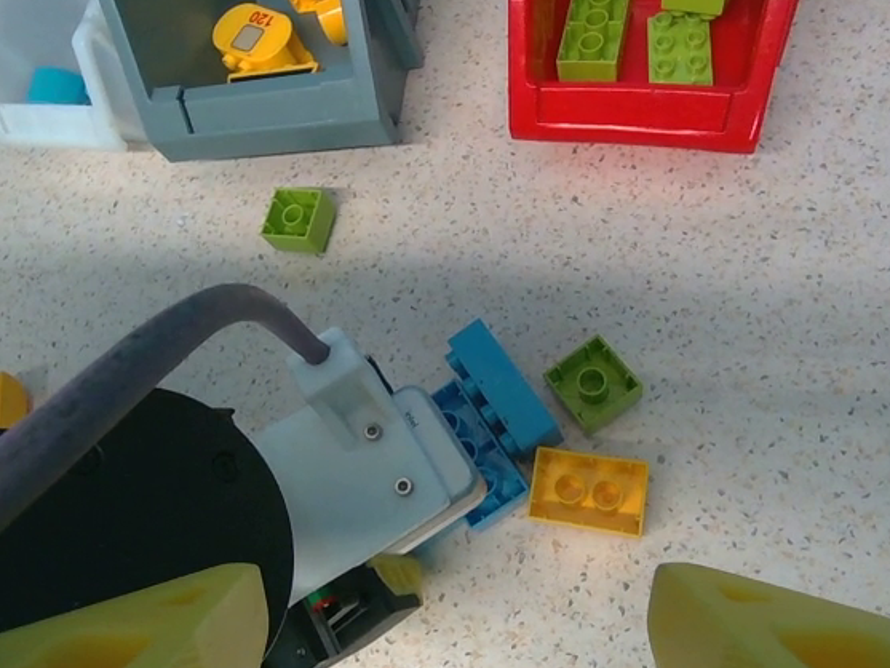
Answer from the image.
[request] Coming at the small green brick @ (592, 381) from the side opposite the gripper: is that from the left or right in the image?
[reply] right
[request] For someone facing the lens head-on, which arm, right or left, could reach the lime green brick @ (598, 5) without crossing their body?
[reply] left
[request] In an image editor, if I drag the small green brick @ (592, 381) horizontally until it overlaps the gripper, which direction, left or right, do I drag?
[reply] left
